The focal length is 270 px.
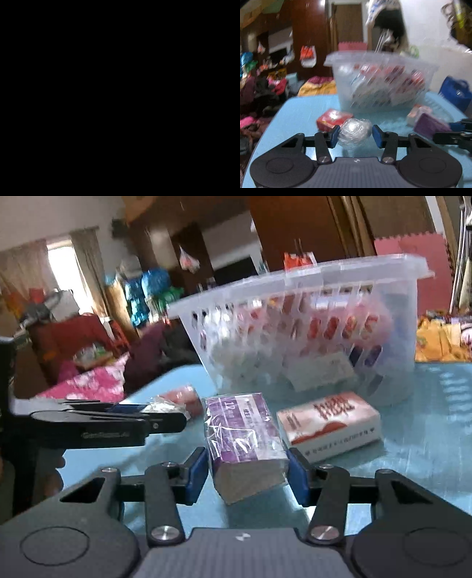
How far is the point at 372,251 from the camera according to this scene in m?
2.06

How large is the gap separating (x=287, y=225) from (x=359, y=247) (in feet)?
2.25

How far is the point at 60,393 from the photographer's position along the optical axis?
4.510 feet

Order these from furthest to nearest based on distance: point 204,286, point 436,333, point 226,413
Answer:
point 204,286, point 436,333, point 226,413

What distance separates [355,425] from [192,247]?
11.323 feet

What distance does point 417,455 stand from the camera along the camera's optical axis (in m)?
0.15

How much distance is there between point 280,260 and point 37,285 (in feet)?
9.65

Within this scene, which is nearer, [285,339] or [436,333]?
[285,339]

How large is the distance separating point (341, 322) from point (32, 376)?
120.85 inches

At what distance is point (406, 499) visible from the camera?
68mm

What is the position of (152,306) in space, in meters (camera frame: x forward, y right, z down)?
(3.033, -0.993, -0.958)

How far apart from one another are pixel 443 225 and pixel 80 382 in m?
3.21

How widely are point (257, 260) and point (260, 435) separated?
312.3 centimetres

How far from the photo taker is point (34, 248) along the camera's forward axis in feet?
8.13

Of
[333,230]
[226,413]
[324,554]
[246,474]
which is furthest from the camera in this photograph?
[333,230]

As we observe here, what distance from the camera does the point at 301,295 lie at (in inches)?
8.27

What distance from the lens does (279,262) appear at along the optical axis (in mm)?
2318

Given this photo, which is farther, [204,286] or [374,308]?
[204,286]

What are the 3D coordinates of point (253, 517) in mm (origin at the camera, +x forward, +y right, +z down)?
(156, 10, 82)

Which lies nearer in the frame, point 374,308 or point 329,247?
point 374,308

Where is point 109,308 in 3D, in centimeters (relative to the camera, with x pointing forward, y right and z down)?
(340.8, -177.8, -108.6)

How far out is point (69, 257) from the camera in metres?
2.93

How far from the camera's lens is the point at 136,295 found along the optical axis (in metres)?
3.13
